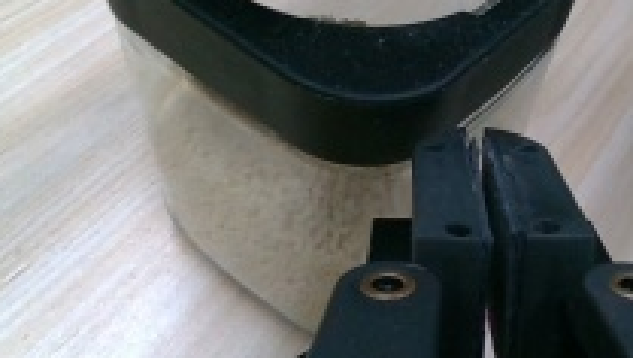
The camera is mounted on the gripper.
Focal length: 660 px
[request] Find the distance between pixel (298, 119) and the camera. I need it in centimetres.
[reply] It's 10.3 cm away.
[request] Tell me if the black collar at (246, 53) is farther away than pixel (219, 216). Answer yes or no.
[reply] No
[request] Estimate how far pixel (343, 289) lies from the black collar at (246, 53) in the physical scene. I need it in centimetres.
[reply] Estimated: 4.3 cm.
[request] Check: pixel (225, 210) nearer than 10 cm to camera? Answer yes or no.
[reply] No
